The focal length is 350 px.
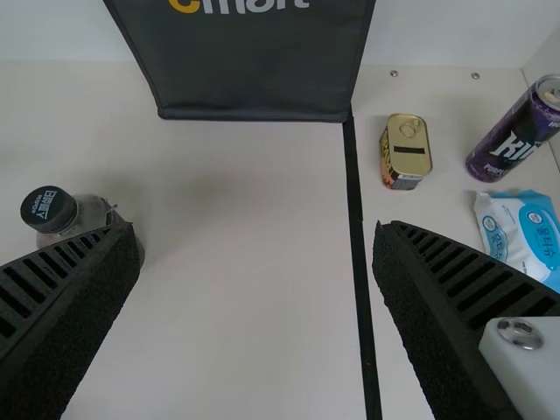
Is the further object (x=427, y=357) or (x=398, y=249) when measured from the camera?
(x=398, y=249)

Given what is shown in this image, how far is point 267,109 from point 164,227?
23.2 centimetres

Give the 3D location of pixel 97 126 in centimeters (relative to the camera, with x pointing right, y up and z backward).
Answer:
(-28.4, 12.9, -52.8)

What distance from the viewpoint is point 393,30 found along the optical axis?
1.776 ft

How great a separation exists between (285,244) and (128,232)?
13.89 inches

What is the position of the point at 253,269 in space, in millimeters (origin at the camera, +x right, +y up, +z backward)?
(-35, -76, -439)

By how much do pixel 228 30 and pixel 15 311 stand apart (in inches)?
15.52

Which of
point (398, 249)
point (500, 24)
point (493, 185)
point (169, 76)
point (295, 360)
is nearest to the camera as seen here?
point (398, 249)

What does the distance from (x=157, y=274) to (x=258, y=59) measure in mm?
301

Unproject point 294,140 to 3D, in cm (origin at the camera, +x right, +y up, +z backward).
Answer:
(2.1, 10.5, -52.4)

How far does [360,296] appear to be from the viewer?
1.405ft

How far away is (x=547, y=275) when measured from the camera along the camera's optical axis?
394mm

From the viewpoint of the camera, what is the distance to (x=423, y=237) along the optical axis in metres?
0.102

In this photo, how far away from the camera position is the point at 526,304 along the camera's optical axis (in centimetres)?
7.2

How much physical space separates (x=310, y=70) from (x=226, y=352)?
14.48 inches

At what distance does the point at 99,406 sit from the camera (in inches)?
14.63

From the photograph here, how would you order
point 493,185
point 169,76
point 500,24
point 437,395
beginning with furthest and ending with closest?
point 500,24, point 493,185, point 169,76, point 437,395

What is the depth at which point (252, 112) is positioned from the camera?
0.525 meters

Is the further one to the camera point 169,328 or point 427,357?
point 169,328

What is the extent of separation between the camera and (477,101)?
0.569 m

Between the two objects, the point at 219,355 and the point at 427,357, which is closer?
the point at 427,357

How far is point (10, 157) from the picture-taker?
50.1 cm

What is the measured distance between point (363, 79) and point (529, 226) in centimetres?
33.6
